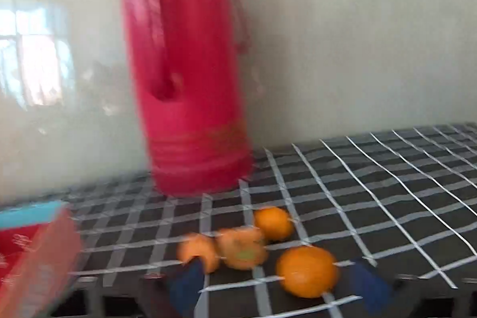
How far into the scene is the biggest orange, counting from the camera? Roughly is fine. 19 cm
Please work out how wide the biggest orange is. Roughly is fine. 4 cm
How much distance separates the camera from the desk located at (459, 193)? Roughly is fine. 31 cm
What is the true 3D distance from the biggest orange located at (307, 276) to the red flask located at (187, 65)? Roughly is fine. 25 cm
